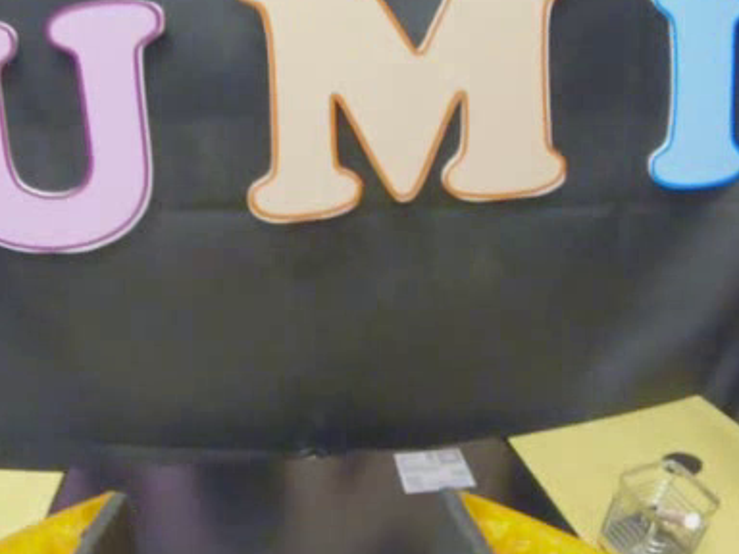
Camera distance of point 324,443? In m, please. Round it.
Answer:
Looks like 0.75 m.
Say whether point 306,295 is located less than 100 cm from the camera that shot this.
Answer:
Yes.
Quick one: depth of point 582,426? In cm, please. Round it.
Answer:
Somewhere near 78 cm.
